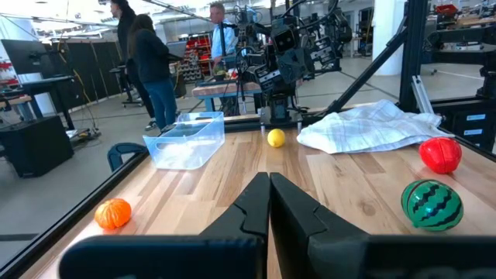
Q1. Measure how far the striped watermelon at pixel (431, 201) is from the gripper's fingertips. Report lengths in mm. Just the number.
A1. 279

